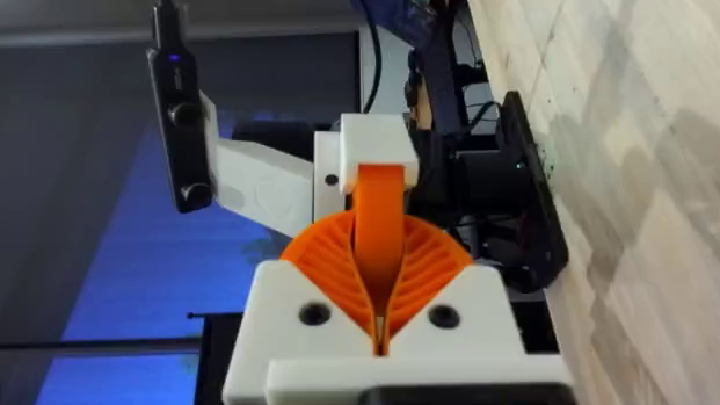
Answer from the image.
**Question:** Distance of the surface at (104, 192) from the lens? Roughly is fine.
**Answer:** 78 in

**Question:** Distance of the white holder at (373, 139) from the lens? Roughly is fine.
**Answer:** 8 in

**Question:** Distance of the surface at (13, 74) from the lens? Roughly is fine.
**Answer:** 90 in

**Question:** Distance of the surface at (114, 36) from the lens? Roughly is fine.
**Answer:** 91 in

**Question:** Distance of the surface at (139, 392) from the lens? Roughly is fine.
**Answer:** 63 in

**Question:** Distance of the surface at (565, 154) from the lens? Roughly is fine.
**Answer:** 13 in

